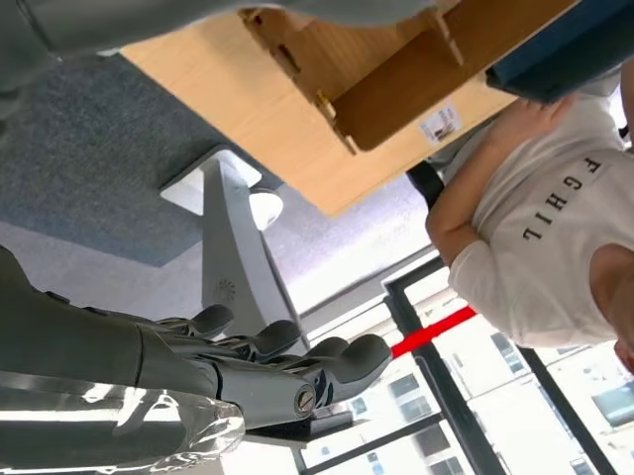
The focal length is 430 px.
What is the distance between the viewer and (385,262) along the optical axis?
3319 millimetres

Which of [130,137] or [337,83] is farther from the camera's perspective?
[130,137]

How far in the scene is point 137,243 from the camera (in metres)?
1.803

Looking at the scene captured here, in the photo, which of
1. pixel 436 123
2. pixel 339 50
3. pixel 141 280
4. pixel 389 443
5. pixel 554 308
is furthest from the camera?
pixel 389 443

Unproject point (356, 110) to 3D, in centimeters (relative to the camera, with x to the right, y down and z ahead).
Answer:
(3.0, -10.0, 34.0)

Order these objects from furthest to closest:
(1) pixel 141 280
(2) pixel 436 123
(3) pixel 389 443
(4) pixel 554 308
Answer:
1. (3) pixel 389 443
2. (1) pixel 141 280
3. (4) pixel 554 308
4. (2) pixel 436 123

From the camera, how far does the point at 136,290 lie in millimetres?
2138

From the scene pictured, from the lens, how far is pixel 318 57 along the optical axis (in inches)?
12.83

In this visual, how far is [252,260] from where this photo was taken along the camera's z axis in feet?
4.668

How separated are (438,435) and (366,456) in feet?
1.939

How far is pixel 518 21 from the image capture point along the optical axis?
0.970 feet

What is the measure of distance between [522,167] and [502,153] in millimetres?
52

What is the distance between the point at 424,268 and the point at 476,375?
89.6cm

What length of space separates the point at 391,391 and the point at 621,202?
9.806 ft

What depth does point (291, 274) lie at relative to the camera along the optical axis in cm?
279.6

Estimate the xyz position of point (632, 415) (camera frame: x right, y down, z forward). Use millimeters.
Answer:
(2058, 1169, 2971)

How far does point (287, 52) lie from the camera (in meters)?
0.318

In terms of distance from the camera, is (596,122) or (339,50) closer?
(339,50)

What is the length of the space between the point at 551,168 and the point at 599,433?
9.631 feet

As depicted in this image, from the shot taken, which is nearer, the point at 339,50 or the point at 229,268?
the point at 339,50

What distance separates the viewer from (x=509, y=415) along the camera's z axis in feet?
10.375

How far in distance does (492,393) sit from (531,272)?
279.9 centimetres

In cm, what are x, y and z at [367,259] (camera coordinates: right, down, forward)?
(34.9, 16.0, 310.3)
